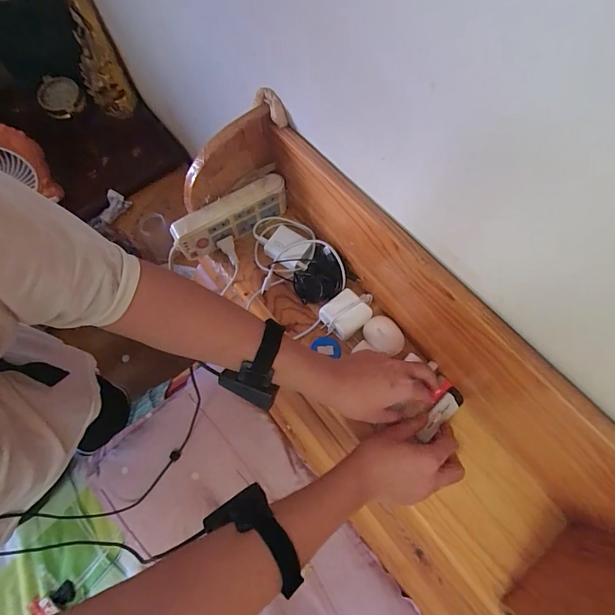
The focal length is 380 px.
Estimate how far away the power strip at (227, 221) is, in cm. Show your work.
Endpoints: (175, 244), (285, 189)
Physical span ≈ 18.1 cm
Apparent span = sqrt((285 - 175)^2 + (244 - 189)^2) = 123 px
Depth = focal length * physical span / apparent span = 380 * 18.1 / 123 = 55.9 cm
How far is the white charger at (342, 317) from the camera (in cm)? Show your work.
Endpoints: (329, 331), (370, 296)
Physical span ≈ 7.5 cm
Apparent span = sqrt((370 - 329)^2 + (331 - 296)^2) = 54 px
Depth = focal length * physical span / apparent span = 380 * 7.5 / 54 = 52.8 cm
